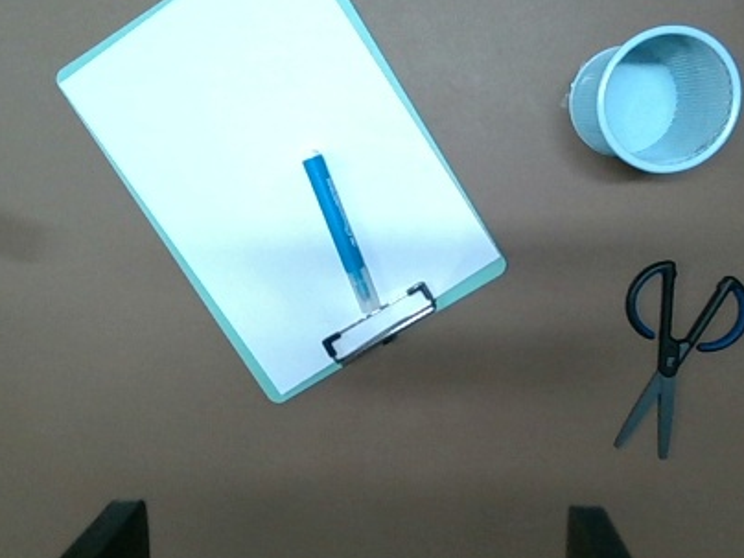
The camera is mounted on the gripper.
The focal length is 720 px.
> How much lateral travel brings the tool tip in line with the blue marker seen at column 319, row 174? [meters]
0.055 meters left
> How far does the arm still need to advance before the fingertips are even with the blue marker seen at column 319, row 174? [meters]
0.387 meters
